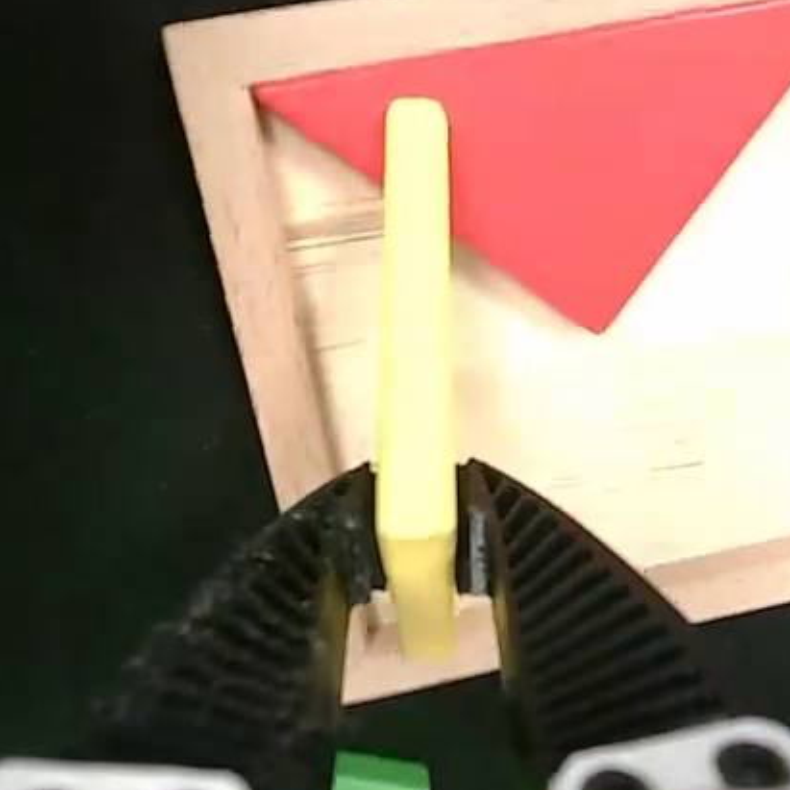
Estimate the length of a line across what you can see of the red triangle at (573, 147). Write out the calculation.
Actual size ≈ 4.9 cm
Endpoints: (554, 35), (604, 327)
Size in the image = √((604 − 554)² + (327 − 35)²) = 296 px
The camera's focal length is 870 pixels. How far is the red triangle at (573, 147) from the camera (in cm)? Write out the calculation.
Depth = focal length × actual size ÷ size in the image = 870 × 4.9 ÷ 296 = 14.4 cm
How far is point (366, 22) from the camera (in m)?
0.134
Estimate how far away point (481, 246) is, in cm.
14.7
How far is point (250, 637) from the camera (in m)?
0.095
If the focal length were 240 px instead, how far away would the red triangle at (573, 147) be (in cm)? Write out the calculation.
Depth = focal length × actual size ÷ size in the image = 240 × 4.9 ÷ 296 = 4.0 cm
